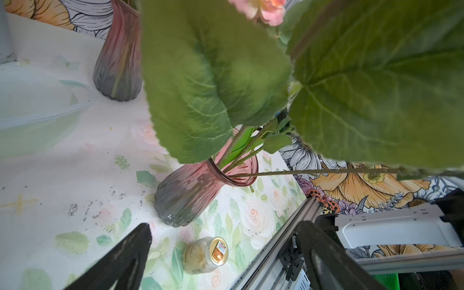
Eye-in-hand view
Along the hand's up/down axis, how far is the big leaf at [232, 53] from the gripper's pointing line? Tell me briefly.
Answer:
I'd say 3.4 inches up.
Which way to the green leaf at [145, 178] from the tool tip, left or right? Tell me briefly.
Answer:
That's left.
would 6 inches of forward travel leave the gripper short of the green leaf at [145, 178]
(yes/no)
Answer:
Yes
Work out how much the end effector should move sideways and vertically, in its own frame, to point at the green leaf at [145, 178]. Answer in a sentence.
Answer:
It's 6.9 inches left and 5.5 inches down in the gripper's frame.
